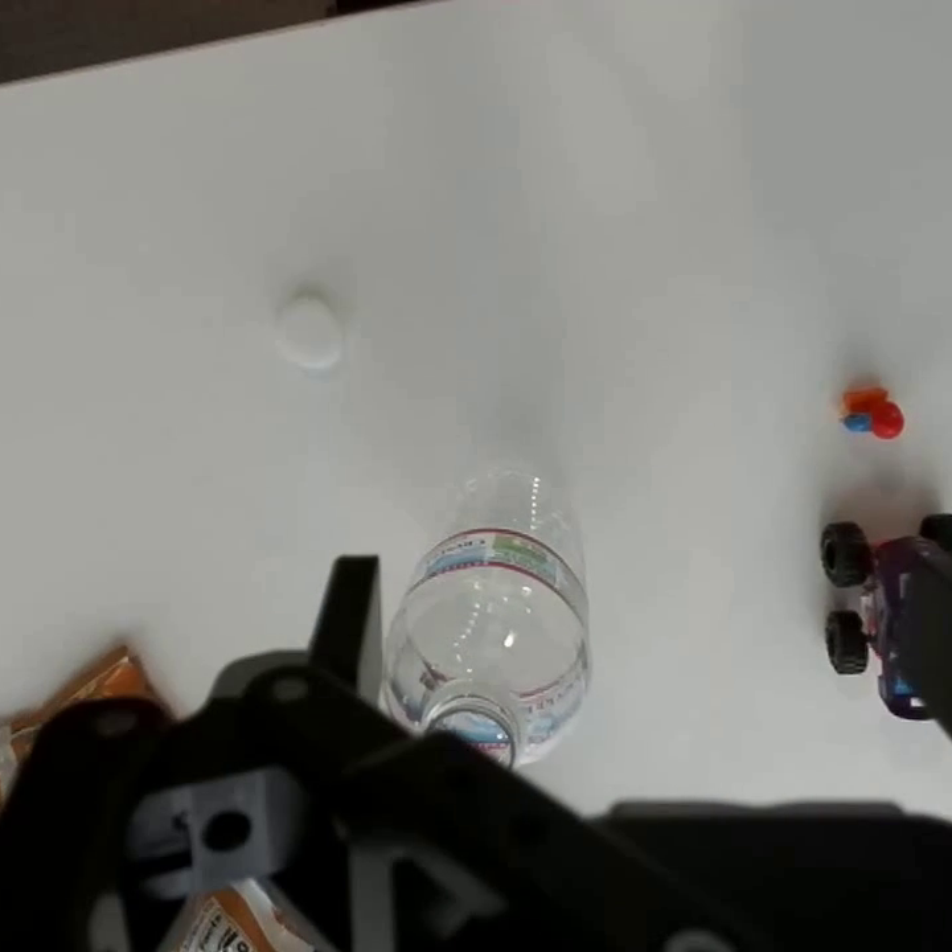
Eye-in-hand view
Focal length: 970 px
Do you know how wide the small white cap is in centimetres? Number only.
2.9
Depth to the small white cap, please. Use centimetres. Number only.
41.7
